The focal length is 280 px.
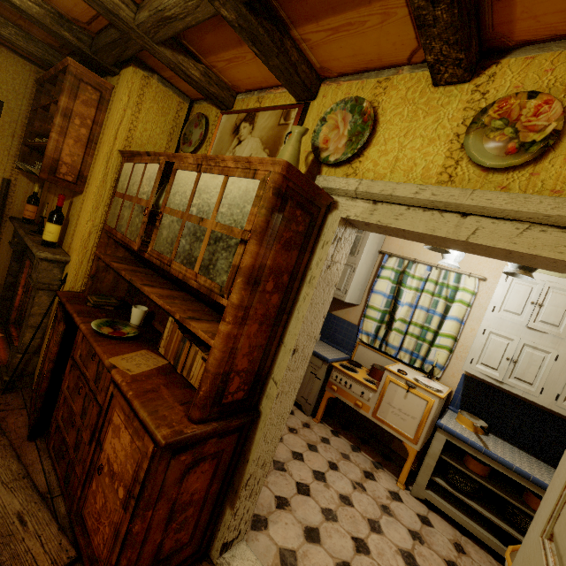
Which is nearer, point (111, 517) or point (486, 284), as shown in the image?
point (111, 517)

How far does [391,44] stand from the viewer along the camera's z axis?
4.35 ft

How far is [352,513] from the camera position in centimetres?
237

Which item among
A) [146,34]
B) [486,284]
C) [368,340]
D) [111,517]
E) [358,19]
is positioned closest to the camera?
[358,19]

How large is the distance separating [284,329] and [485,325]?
2342 millimetres

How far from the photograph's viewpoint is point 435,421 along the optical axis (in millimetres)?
3184

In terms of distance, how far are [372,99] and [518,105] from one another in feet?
2.19

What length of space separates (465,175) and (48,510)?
274 cm

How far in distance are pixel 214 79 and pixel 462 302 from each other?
330 cm

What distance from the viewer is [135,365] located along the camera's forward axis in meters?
1.62

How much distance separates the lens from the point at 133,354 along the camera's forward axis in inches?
68.4

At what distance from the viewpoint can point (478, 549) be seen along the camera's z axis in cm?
246

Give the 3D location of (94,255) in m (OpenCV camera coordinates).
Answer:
(-1.63, -0.24, 2.44)

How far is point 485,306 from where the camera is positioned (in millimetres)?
3213

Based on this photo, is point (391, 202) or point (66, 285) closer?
point (391, 202)

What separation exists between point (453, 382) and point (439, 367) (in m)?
0.22

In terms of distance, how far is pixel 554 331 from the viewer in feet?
8.16

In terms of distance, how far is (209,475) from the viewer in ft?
4.87

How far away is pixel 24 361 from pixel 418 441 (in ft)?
12.3

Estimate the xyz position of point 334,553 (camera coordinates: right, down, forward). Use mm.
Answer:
(362, 1888, 1978)

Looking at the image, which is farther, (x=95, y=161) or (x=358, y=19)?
(x=95, y=161)

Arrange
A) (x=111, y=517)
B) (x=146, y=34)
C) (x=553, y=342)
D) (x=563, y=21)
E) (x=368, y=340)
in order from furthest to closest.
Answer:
1. (x=368, y=340)
2. (x=553, y=342)
3. (x=146, y=34)
4. (x=111, y=517)
5. (x=563, y=21)

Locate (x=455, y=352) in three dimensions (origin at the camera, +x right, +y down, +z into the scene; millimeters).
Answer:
(2023, 816, 3328)
